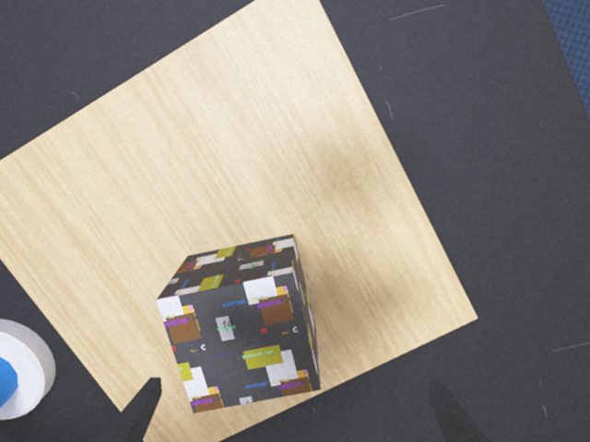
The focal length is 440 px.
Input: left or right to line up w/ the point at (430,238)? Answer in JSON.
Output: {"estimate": "right"}
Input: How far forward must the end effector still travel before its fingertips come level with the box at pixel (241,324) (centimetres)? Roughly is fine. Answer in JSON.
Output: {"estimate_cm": 12}
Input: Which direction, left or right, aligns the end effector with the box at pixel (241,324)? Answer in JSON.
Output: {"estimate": "left"}
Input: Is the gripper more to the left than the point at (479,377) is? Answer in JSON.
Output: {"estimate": true}
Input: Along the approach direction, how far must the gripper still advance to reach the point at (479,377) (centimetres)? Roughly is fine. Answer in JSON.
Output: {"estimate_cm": 21}
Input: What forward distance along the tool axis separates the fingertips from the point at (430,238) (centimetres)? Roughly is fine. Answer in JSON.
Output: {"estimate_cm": 21}
